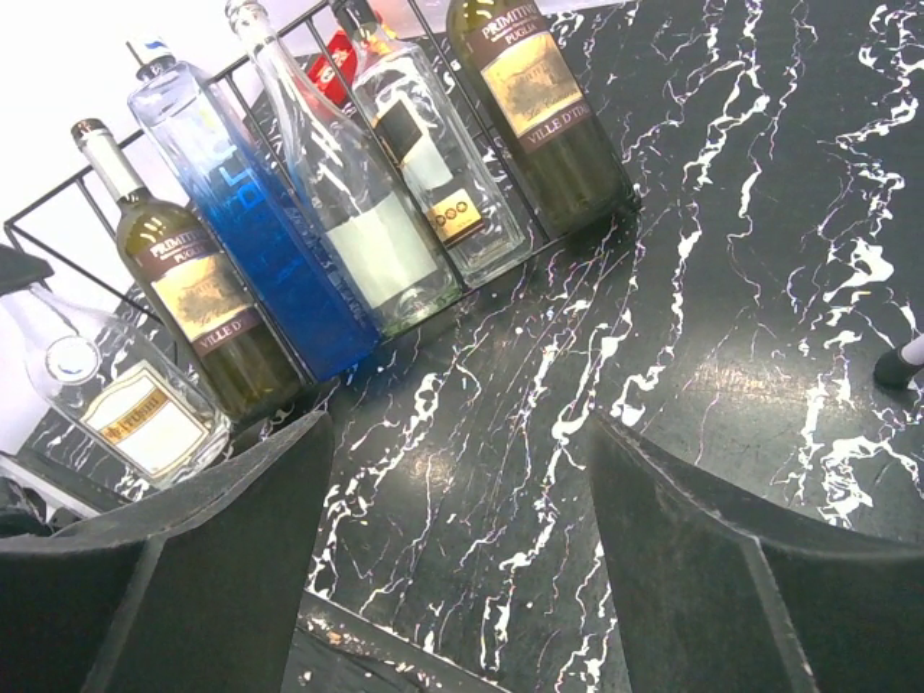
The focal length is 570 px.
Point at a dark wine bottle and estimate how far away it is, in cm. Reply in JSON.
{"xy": [168, 251], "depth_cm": 47.2}
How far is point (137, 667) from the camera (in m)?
0.07
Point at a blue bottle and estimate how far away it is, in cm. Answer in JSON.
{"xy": [184, 114], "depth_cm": 44.2}
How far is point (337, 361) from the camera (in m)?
0.50
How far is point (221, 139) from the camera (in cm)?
44.7
